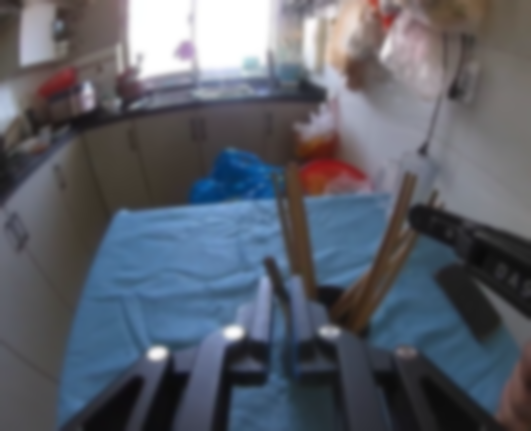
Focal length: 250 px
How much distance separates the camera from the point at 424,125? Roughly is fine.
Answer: 59 centimetres.
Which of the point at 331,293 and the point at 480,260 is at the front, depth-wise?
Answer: The point at 480,260.
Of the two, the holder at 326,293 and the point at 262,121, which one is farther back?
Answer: The point at 262,121.
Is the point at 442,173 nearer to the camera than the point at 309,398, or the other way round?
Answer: The point at 309,398.
